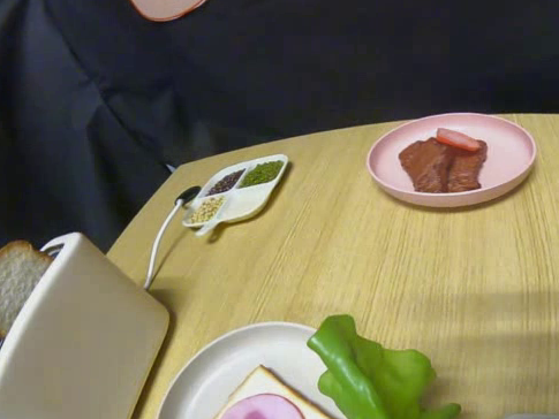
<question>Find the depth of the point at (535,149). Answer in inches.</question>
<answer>It's 13.5 inches away.</answer>
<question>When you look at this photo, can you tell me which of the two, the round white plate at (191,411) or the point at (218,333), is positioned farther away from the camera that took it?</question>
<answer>The point at (218,333) is further away.</answer>
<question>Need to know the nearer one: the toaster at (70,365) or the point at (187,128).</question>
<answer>The toaster at (70,365), I think.</answer>
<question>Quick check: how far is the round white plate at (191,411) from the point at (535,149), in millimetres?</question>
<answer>The distance is about 454 millimetres.</answer>
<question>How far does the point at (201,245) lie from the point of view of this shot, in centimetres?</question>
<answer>Estimated at 52.0 centimetres.</answer>
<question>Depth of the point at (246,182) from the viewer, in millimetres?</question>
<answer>It's about 587 millimetres away.</answer>
